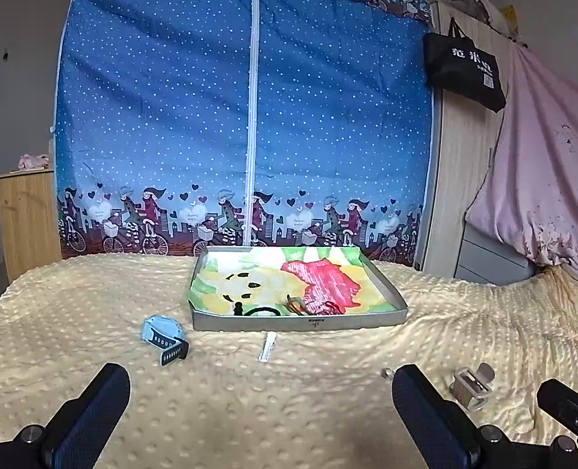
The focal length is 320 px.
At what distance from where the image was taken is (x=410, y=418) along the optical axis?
8.6 cm

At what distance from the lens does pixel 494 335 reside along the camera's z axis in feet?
1.52

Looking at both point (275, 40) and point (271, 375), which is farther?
point (275, 40)

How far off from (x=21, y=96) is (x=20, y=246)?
4.900 feet

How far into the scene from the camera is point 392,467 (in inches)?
8.88

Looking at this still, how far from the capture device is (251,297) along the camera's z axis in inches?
20.88

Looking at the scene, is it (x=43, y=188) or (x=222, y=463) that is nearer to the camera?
(x=222, y=463)

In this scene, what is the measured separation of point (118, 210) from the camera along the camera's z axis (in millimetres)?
1028

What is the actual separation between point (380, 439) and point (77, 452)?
29.8 cm

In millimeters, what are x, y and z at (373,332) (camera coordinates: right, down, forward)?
(134, 149, 462)

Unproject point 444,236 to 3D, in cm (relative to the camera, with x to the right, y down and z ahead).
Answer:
(75.0, -1.0, 138.6)

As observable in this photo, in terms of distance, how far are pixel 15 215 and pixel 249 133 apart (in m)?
1.18

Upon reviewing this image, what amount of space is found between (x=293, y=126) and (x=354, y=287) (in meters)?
0.69

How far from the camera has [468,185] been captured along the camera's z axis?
52.96 inches

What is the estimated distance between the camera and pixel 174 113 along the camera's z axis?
100.5 centimetres

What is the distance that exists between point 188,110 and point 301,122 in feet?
1.32

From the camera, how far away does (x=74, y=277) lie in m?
0.50

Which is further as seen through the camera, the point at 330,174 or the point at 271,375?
the point at 330,174

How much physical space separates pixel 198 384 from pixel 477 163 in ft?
5.06

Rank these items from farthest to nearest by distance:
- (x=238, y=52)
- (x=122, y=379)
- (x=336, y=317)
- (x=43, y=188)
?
(x=43, y=188), (x=238, y=52), (x=336, y=317), (x=122, y=379)

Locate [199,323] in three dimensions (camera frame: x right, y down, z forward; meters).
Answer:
(-0.128, 0.127, 0.425)

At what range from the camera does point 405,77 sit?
112.9cm

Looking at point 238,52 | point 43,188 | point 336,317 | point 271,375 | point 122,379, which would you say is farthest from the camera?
point 43,188
